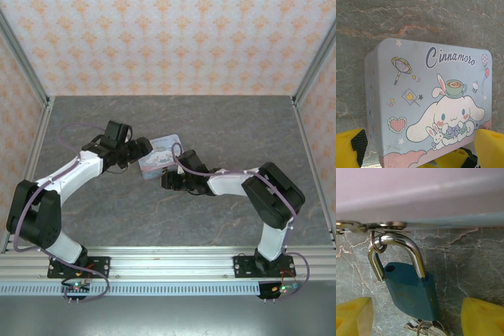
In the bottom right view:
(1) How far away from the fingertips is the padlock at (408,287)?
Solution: 14 mm
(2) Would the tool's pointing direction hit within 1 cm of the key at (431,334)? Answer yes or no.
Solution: No
